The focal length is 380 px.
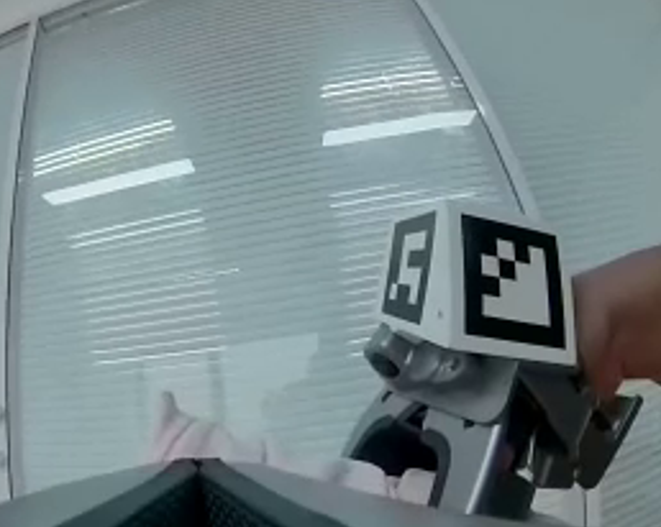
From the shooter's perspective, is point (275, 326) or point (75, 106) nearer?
point (275, 326)

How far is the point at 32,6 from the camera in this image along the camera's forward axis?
2.942 ft

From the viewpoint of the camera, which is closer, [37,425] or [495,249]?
[495,249]

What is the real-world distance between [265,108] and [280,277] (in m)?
0.387

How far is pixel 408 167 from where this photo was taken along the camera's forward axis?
0.804 m

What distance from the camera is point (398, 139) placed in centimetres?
82.2

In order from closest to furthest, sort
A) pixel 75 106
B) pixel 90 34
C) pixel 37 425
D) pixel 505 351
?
pixel 505 351 → pixel 37 425 → pixel 75 106 → pixel 90 34

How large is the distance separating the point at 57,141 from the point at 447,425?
0.989 metres

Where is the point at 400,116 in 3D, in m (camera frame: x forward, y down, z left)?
(0.839, -0.311, -0.160)

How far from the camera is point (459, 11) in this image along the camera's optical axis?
3.130 ft

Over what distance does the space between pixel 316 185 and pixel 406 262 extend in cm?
59.9

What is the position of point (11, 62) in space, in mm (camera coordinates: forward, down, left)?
(829, -645, 910)

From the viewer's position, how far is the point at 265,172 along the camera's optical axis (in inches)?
30.59

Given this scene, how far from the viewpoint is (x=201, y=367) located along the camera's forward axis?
0.655 meters

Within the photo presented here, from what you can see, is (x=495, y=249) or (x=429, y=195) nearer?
(x=495, y=249)

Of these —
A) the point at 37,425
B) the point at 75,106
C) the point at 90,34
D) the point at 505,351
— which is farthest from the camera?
the point at 90,34

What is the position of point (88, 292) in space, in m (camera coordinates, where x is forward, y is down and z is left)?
(0.668, 0.059, 0.476)

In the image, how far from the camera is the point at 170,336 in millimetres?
664

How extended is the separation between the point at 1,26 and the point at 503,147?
1498 mm

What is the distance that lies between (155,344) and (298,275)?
0.980ft

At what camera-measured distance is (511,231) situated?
0.578 ft

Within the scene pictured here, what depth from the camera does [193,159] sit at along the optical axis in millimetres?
774

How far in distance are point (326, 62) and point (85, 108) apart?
1.978 feet
